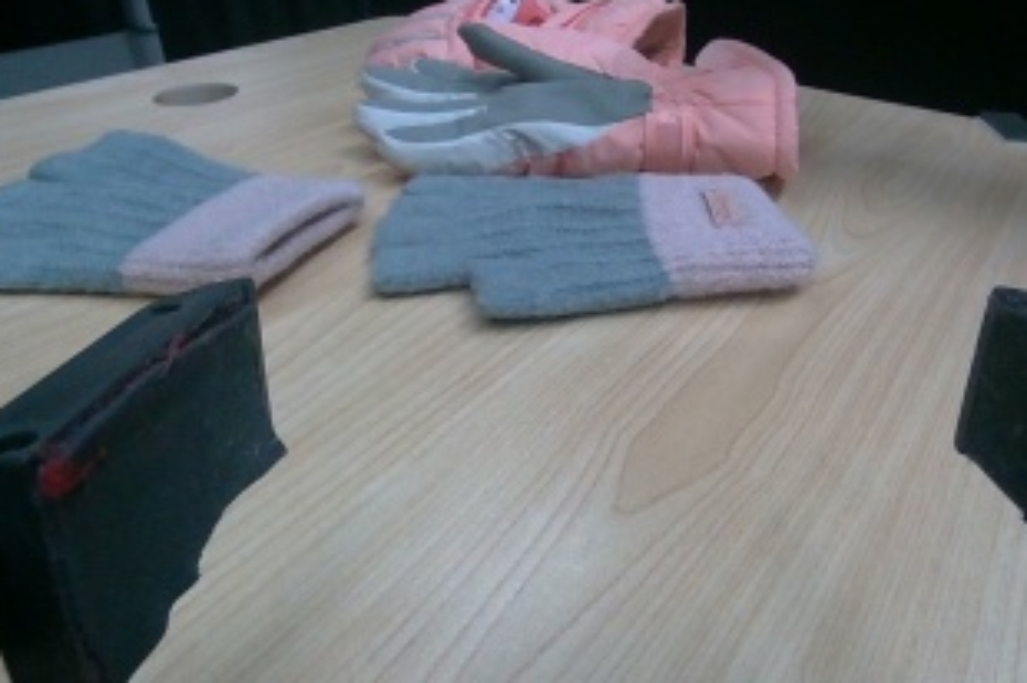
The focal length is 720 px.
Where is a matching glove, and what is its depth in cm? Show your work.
Location: (578, 111)
Edges: (369, 98), (793, 103)
Apparent size = sqrt((793 - 369)**2 + (103 - 98)**2) = 424 px
True size ~ 20.5 cm
Distance = focal length * true size / apparent size = 720 * 20.5 / 424 = 34.8 cm
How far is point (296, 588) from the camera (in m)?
0.150
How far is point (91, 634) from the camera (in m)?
0.060
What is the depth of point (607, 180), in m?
0.302
